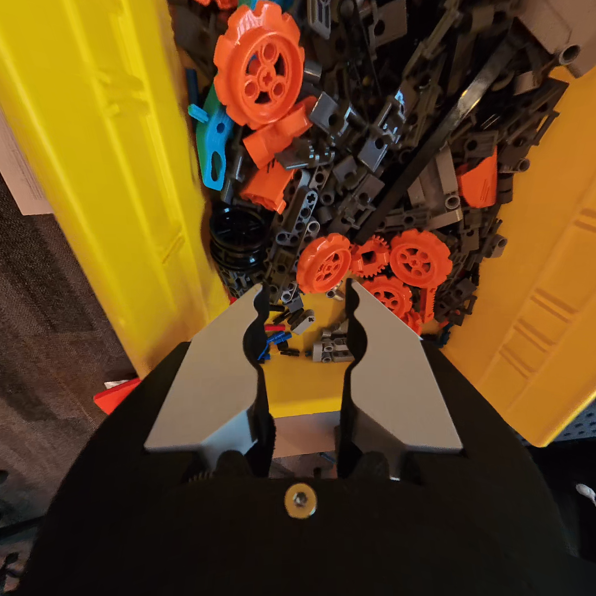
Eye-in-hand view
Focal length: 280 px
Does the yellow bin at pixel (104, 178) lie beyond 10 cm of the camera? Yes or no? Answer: no
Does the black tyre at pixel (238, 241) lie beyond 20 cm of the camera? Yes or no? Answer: no
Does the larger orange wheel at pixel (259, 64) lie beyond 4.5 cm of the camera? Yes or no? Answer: yes
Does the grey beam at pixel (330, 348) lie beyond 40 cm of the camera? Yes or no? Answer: no
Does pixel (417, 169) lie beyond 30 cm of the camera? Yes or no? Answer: no
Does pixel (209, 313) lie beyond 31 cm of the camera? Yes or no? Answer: no
